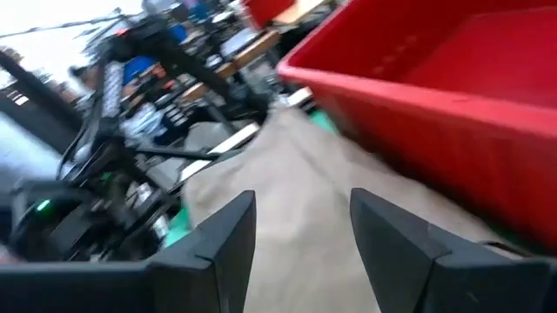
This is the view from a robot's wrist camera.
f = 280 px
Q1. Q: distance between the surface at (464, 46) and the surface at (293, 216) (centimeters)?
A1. roughly 50.4 centimeters

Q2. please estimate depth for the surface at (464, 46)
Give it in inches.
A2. roughly 21.7 inches

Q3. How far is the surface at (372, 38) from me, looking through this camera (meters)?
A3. roughly 0.561 meters

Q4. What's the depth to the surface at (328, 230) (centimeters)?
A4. roughly 31.6 centimeters

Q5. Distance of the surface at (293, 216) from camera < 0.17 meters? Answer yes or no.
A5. no

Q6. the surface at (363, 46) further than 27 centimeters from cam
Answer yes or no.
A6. yes

